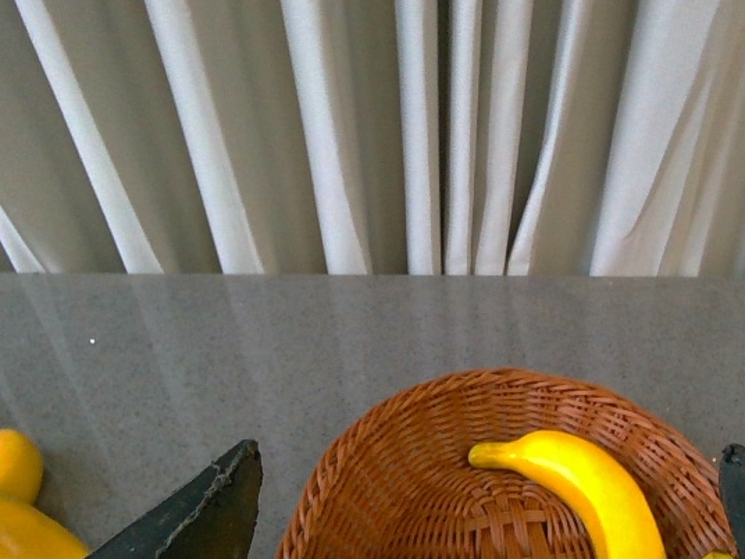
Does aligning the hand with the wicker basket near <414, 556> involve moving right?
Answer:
no
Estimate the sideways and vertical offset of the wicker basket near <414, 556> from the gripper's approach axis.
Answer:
2.7 cm to the left, 21.7 cm down
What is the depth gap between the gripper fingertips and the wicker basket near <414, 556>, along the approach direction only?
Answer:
14.9 cm
